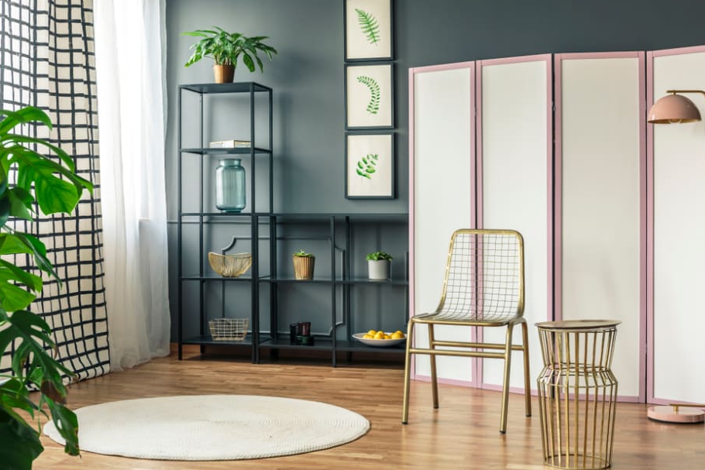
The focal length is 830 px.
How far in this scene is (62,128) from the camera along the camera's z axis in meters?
4.49

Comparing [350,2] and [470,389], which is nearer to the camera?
[470,389]

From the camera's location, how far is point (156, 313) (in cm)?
537

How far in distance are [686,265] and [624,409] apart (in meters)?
0.74

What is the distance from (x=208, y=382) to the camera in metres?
4.59

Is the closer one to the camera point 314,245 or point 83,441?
point 83,441

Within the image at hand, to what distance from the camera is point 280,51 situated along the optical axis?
540 centimetres

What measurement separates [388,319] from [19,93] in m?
2.51

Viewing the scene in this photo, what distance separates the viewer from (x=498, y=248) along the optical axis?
4340 millimetres

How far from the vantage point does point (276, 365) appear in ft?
16.8

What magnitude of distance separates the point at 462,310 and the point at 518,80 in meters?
1.23

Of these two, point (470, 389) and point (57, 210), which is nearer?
point (57, 210)

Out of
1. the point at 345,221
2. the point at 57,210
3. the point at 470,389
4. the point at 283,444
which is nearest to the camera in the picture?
the point at 57,210

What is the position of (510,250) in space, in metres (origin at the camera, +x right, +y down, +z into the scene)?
(0.82, 0.08, 4.32)

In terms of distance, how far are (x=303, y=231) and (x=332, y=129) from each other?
2.23ft

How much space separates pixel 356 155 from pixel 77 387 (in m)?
2.15

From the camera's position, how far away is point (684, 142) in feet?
13.0

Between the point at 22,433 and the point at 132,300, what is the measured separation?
360 cm

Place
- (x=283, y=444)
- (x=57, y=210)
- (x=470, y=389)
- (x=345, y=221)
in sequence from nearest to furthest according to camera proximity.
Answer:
(x=57, y=210), (x=283, y=444), (x=470, y=389), (x=345, y=221)

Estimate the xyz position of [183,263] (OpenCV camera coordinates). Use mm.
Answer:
(-1148, 194, 5629)

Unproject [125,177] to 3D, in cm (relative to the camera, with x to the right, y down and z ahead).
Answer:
(-141, -36, 514)

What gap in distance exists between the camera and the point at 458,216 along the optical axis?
4471mm

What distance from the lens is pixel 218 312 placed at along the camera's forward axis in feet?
18.3
